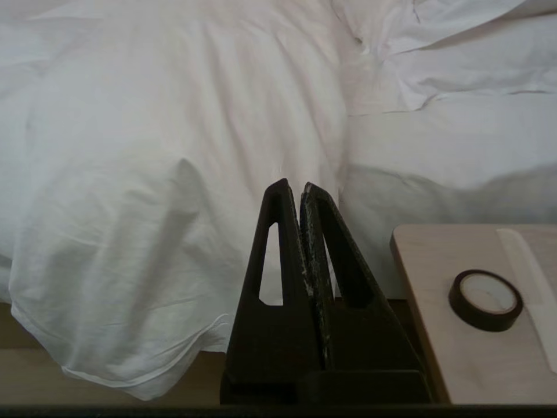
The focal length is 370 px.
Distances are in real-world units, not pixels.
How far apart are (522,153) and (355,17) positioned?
1.302 ft

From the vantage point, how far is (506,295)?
0.336 meters

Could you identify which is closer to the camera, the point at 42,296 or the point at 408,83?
the point at 42,296

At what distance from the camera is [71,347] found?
1.366 feet

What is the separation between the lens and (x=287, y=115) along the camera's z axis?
39.5 centimetres

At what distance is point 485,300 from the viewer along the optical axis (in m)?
0.336

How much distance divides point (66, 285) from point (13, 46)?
14.61 inches

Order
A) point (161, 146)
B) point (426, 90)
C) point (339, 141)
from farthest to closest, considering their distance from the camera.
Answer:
point (426, 90)
point (339, 141)
point (161, 146)

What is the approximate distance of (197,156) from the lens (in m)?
0.336

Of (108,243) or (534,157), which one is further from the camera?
(534,157)

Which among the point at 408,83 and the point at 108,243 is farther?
the point at 408,83

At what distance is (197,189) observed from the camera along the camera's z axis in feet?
1.113

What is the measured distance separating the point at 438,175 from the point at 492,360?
221mm

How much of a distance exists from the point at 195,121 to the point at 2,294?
330 millimetres

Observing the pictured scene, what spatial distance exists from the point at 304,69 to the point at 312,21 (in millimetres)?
99

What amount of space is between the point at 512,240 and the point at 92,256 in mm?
441

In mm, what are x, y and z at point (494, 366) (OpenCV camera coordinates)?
(172, 125, 300)

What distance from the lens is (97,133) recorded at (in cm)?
35.6

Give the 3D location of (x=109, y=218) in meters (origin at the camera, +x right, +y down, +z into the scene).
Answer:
(-0.158, 0.009, 0.345)

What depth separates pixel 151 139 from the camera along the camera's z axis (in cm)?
34.3

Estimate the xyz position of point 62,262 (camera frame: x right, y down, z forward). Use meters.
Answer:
(-0.212, 0.053, 0.362)

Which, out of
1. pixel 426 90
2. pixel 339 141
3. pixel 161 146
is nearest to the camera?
pixel 161 146

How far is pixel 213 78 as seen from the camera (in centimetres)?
38.7
